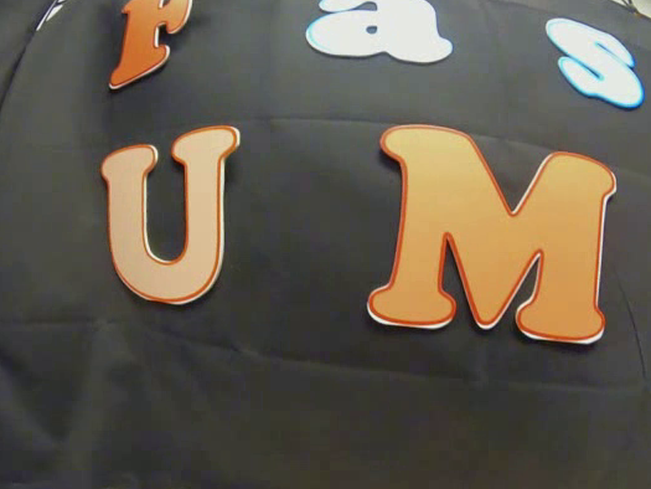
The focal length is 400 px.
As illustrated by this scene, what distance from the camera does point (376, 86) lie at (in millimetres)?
614

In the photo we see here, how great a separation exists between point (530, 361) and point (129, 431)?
74.8 centimetres

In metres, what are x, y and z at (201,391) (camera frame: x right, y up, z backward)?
(-0.215, -0.284, -0.617)

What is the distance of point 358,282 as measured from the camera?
0.577 metres

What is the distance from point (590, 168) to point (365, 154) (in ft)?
1.187

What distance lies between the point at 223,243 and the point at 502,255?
43.0 cm

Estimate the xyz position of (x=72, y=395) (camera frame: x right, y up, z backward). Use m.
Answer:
(-0.530, -0.332, -0.648)

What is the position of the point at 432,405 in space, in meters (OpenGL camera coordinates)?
(0.169, -0.268, -0.542)

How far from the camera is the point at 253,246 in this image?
61.7 centimetres

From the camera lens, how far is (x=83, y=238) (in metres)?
0.714

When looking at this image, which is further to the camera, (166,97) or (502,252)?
(166,97)

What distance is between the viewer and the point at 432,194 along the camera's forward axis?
565 mm

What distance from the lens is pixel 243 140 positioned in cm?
64.4

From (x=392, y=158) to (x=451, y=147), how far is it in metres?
0.093

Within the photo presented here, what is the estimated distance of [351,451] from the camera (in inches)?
21.86

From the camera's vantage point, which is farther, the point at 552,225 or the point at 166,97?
the point at 166,97

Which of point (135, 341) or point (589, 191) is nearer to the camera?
point (589, 191)

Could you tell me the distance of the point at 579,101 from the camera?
544mm

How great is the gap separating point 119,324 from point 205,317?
21.4 centimetres

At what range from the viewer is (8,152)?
2.168 feet

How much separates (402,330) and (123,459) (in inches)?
24.87
